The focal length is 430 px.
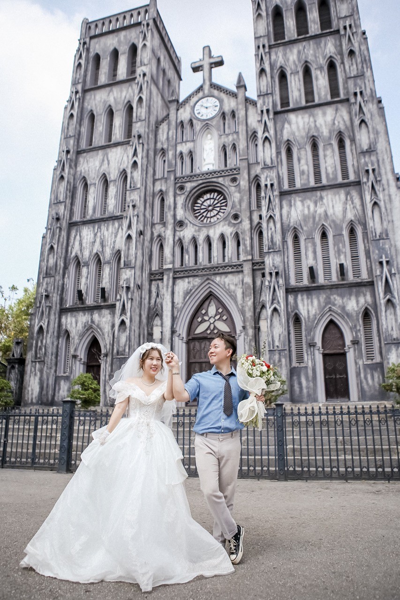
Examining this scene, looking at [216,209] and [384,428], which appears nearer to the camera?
[384,428]

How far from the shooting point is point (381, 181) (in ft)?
54.2

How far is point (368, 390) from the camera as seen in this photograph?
15.1 metres

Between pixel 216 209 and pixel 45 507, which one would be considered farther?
pixel 216 209

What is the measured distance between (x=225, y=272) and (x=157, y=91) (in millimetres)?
11387

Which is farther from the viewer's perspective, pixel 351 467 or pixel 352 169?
pixel 352 169

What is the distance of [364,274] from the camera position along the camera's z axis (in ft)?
53.4

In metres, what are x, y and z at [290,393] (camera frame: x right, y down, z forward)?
(3.22, 3.34, 15.52)

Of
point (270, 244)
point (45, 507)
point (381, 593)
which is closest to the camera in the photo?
point (381, 593)

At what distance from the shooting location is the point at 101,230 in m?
20.2

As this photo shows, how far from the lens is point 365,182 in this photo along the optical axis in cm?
1664

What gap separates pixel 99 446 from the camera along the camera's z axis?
147 inches

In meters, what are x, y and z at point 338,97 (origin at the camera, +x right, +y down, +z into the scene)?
(6.02, -8.80, 18.91)

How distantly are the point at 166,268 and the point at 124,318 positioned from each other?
2.96m

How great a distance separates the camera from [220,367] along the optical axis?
4031 millimetres

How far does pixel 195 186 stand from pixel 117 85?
7.83 metres

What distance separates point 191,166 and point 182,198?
1809 mm

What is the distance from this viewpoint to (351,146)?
18.0 meters

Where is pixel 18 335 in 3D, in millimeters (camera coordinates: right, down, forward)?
(-12605, 2459, 30188)

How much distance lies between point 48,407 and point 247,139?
14.6 metres

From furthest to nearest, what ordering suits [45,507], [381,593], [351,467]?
[351,467]
[45,507]
[381,593]

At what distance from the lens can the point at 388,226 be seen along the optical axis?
16047 millimetres

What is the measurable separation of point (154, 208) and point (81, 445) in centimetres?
1266
